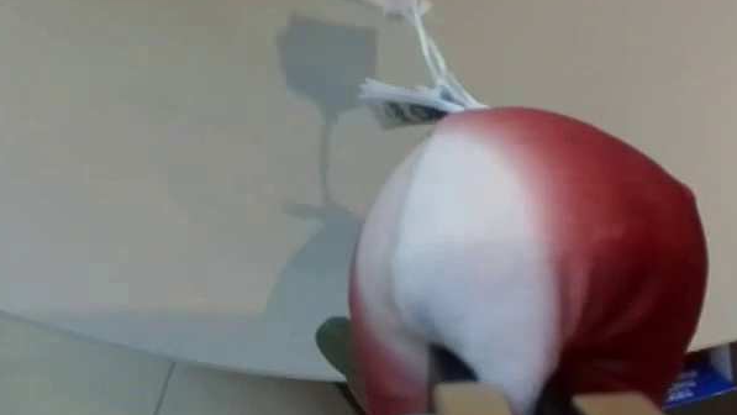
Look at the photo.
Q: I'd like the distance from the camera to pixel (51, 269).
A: 383 mm or so.
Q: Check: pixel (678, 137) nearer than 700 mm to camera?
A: yes
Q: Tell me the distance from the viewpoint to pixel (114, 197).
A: It's 370 mm away.
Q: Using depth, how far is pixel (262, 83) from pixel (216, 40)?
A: Around 23 mm.
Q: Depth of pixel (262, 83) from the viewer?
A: Approximately 350 mm.
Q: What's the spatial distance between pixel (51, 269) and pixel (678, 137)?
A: Roughly 261 mm.
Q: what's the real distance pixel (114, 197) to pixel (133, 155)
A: Best guess: 21 mm.
